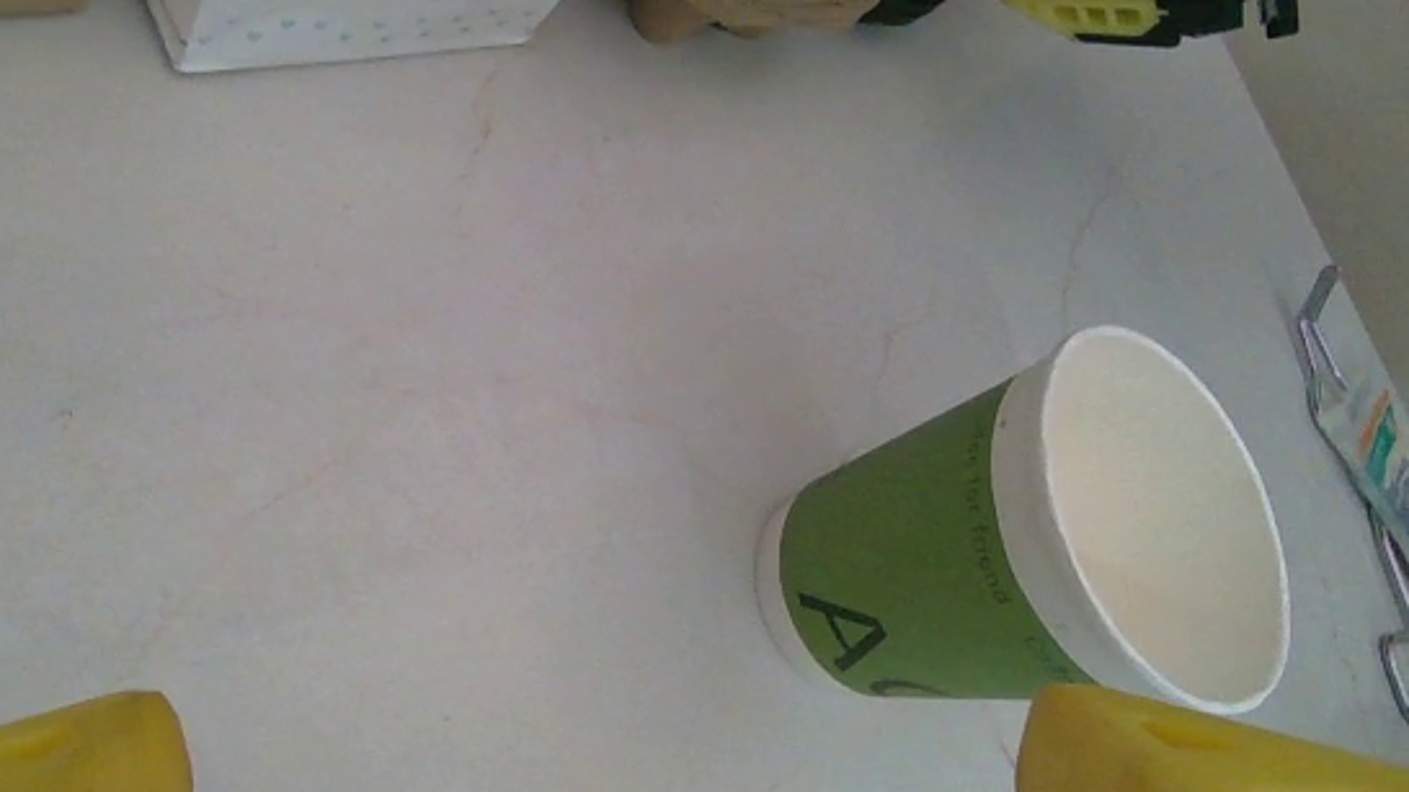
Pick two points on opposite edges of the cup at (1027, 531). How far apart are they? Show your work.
Physical size ≈ 7.7 cm
Edge pixels: (1018, 697), (1036, 367)
Apparent size = √((1036 - 1018)² + (697 - 367)²) = 330 px
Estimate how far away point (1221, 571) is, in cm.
24.6
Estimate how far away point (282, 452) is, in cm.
23.9
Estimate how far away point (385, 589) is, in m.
0.240
